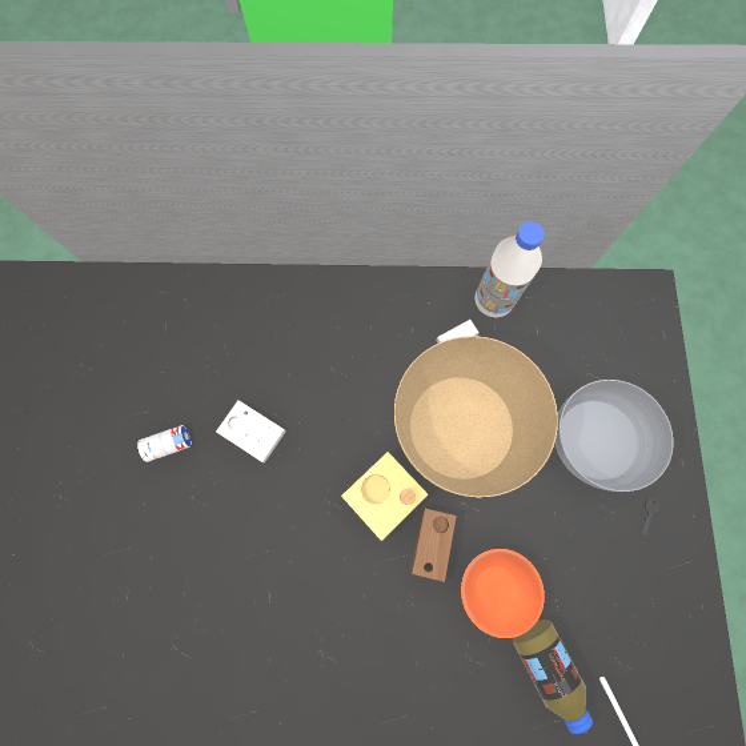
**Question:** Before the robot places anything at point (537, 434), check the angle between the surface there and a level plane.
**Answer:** approximately 77 deg

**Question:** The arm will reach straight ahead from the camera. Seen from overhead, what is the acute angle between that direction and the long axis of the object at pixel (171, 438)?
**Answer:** approximately 73 deg

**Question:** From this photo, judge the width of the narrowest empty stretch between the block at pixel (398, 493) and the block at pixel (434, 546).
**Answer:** approximately 1.0 centimeters

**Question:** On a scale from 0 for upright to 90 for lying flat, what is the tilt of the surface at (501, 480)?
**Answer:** approximately 15 deg

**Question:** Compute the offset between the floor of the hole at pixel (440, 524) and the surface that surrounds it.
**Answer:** approximately 1.5 centimeters

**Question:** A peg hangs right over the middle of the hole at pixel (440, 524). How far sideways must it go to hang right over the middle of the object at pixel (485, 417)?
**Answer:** approximately 13.8 centimeters

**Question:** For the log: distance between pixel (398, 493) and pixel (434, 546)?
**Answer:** approximately 8.1 centimeters

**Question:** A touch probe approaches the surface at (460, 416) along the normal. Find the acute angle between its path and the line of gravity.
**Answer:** approximately 0 deg

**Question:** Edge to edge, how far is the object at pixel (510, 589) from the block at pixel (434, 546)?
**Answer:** approximately 2.1 centimeters

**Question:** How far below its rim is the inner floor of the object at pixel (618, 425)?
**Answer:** approximately 5.5 centimeters

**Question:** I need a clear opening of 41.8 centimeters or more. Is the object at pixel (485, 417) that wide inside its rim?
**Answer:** no

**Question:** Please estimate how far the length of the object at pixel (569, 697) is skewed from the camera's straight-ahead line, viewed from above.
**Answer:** approximately 23 deg

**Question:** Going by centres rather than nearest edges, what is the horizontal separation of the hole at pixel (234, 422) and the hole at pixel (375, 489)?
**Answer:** approximately 22.1 centimeters

